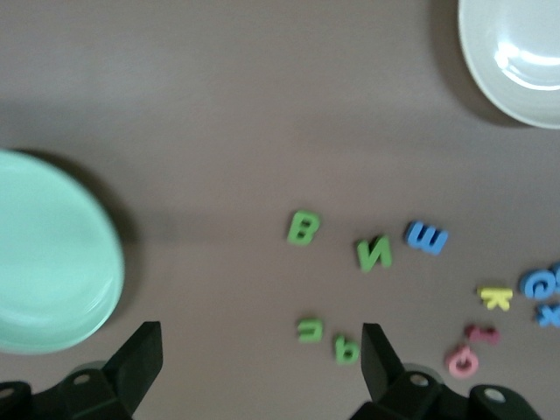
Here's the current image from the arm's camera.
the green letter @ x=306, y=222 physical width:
2.3 centimetres
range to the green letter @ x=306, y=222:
32.6 centimetres
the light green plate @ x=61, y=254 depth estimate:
32.6 centimetres
